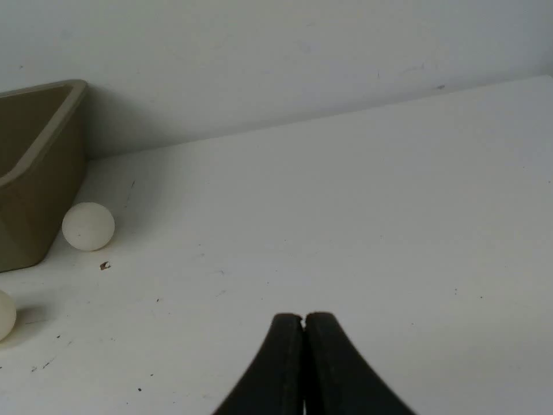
### Could you estimate how far the bin at (49, 150) is from the camera? Measure in millimeters.
About 449 millimeters.

### Need depth of point (320, 332) from the camera. Measure in millimeters.
Depth: 103 millimeters.

### How far is the bin at (49, 150) to point (122, 191)? Measure in millimeters.
I get 91 millimeters.

### Which is the more faraway one, point (175, 319) or point (122, 191)?
Point (122, 191) is more distant.

### In this picture, how far from the camera is point (83, 236)? Measure in millimeters.
Roughly 425 millimeters from the viewpoint.

### 1000 millimeters — is point (84, 229) closer than that to the camera?
yes

